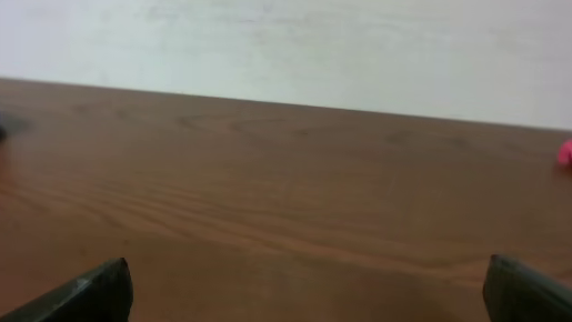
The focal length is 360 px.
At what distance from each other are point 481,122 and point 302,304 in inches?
17.33

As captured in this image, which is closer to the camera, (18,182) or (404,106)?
(18,182)

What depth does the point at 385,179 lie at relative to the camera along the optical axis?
43.1 cm

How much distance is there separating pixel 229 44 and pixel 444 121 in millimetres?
375

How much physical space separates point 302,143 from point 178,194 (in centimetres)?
18.4

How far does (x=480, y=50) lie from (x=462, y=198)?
246 mm

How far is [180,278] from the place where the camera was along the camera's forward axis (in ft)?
1.026

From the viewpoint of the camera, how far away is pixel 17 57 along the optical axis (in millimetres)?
743

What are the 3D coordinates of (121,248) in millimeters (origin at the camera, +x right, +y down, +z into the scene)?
(-152, 81, 344)

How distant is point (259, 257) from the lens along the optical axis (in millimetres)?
330

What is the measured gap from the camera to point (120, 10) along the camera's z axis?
2.060ft

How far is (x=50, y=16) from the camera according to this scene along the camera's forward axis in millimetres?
673

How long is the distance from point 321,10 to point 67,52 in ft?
1.641

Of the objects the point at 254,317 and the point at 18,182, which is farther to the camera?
the point at 18,182

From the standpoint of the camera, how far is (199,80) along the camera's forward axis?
65.4 cm

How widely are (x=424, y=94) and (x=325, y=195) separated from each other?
10.80 inches

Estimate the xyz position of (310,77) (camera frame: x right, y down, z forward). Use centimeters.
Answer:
(4.2, -13.9, 59.4)

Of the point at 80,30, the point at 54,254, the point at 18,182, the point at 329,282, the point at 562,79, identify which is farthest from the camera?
the point at 80,30

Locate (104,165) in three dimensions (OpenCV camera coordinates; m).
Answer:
(-0.229, 0.006, 0.468)

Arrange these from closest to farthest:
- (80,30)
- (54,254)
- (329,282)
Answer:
(329,282) < (54,254) < (80,30)

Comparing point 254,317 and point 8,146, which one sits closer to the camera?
point 254,317

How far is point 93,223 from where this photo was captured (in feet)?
1.229

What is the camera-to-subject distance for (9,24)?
0.709 m
